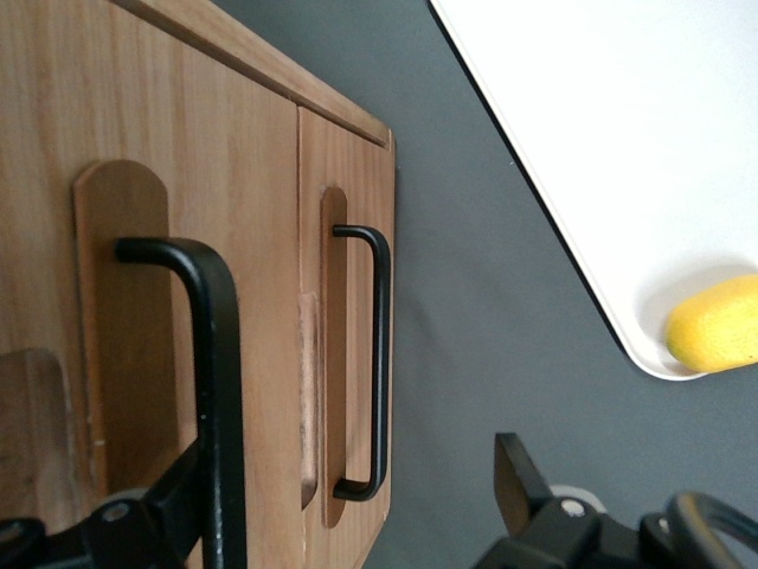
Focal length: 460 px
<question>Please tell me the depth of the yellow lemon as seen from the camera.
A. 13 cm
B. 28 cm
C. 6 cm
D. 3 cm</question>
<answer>B</answer>
